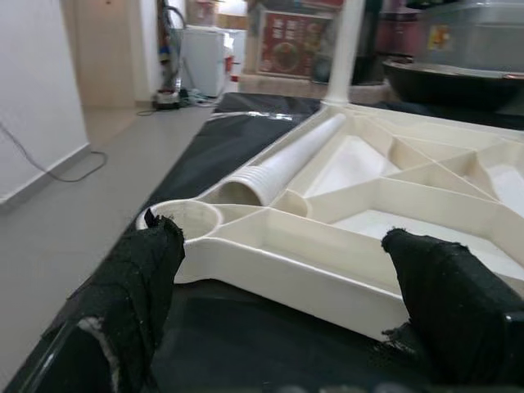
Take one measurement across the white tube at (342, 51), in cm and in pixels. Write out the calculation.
True span ≈ 3.5 cm
Edge pixels: (335, 50), (355, 54)
Apparent span = sqrt((355 - 335)^2 + (54 - 50)^2) = 20 px
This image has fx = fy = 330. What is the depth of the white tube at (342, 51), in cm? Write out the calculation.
Distance = focal length * true span / apparent span = 330 * 3.5 / 20 = 57.8 cm
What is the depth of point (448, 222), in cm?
28.3
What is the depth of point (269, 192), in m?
0.254
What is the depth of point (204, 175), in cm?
35.8
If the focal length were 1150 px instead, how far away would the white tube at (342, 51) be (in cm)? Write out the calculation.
Distance = focal length * true span / apparent span = 1150 * 3.5 / 20 = 201.2 cm
